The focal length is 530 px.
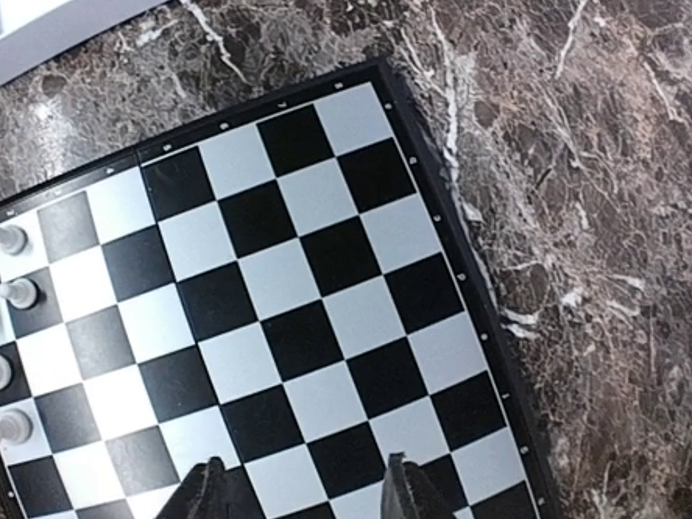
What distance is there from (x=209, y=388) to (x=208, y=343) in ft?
0.07

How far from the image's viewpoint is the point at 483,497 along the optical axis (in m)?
0.25

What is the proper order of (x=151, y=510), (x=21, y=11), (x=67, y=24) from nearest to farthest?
1. (x=151, y=510)
2. (x=67, y=24)
3. (x=21, y=11)

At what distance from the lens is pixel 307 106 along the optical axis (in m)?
0.27

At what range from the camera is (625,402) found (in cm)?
27.5

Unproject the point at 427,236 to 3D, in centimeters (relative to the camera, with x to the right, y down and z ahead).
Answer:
(4.0, -1.1, 26.2)

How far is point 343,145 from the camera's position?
26.5cm

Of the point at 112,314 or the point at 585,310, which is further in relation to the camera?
the point at 585,310

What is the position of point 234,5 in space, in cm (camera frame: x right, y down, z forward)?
(-6.5, -15.1, 28.9)

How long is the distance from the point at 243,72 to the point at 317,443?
0.661ft

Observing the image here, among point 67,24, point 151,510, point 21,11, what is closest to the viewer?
point 151,510

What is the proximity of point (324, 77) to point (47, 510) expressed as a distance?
27.5 centimetres

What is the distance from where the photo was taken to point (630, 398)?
0.28m

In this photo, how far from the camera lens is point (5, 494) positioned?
9.04 inches

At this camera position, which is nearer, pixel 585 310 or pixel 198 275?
pixel 198 275

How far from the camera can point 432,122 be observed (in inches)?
11.30

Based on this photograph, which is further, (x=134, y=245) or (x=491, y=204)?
(x=491, y=204)

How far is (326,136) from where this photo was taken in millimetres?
265

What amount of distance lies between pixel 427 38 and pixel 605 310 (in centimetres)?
18.8

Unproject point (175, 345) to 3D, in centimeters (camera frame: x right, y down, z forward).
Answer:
(-8.2, 4.2, 24.7)

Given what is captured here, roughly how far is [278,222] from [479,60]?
154 millimetres

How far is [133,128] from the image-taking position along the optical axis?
0.28 meters

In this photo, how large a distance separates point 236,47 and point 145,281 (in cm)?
14.2
